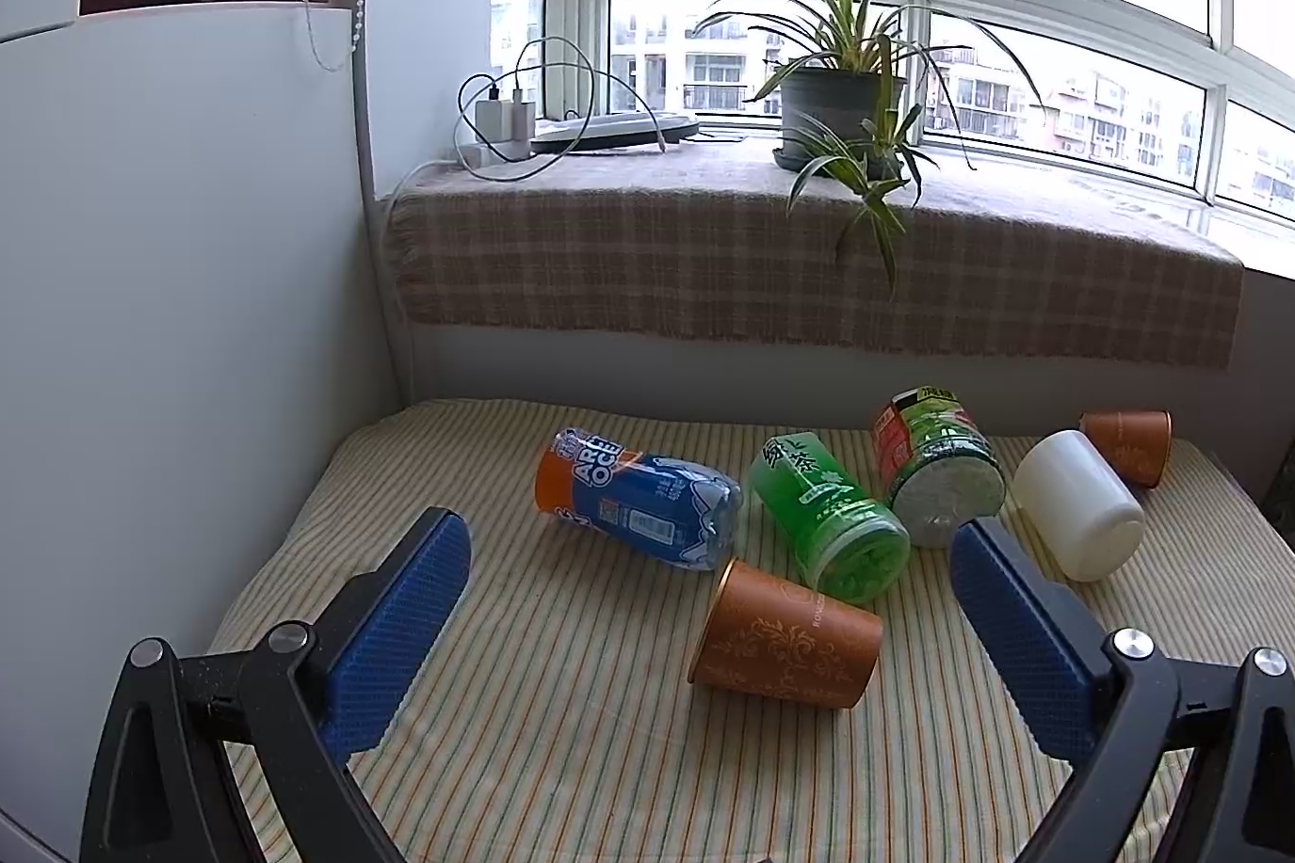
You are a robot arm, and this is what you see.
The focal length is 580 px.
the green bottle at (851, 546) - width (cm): 5.5
